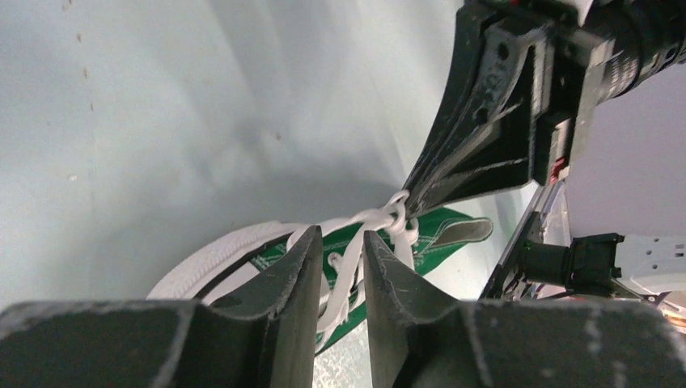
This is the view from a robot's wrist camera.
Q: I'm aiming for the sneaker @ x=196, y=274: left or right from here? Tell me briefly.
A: Relative to my fingers, the sneaker @ x=196, y=274 is on my left.
